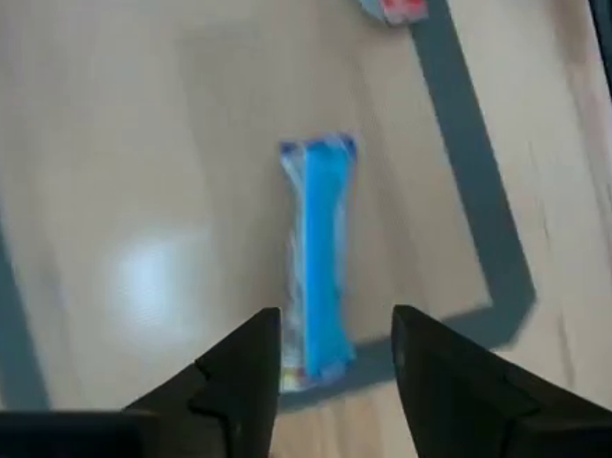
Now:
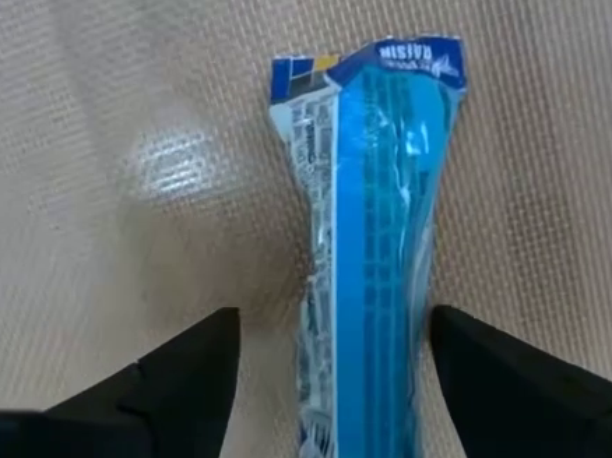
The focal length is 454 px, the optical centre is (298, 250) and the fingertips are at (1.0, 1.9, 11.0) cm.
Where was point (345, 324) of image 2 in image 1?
[310, 244]
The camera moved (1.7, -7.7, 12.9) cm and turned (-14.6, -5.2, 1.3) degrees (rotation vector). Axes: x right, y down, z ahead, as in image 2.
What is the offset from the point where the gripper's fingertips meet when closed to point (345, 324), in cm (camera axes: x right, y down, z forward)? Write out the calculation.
Match in image 1: (310, 244)
Lens distortion: small
With the camera's turn undone = (310, 244) rotated by (14.6, 5.2, -1.3) degrees = (351, 124)
Disparity in y = 124 - 324 = -200 px
Pixels from centre = 124 - 250 = -126 px
Depth = (focal length * move down - pixels from centre * move ahead) / disparity = (454 * (-7.7) - (-126) * 12.9) / (-200) = (-3495.8 - (-1625.4)) / (-200) = -1870.4 / (-200) = 9.4 cm
Right of the camera = (x - centre x) * depth / focal length = (345 - 298) * 9.4 / 454 = 1.0 cm
Down from the camera = (y - centre y) * depth / focal length = (324 - 250) * 9.4 / 454 = 1.5 cm
Offset = (right, down, depth) - fingertips = (1.0, 1.5, 9.4) - (1.0, 1.9, 11.0) = (0.0, -0.4, -1.6) cm
Between the fingers? yes
